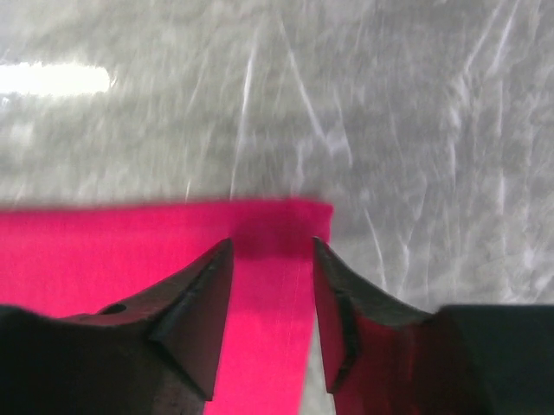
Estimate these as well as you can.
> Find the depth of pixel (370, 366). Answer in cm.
5.5 cm.
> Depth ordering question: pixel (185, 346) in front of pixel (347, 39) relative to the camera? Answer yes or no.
Yes.
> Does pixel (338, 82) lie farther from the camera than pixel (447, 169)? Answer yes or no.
No.
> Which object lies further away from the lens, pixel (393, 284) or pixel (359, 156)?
Pixel (393, 284).
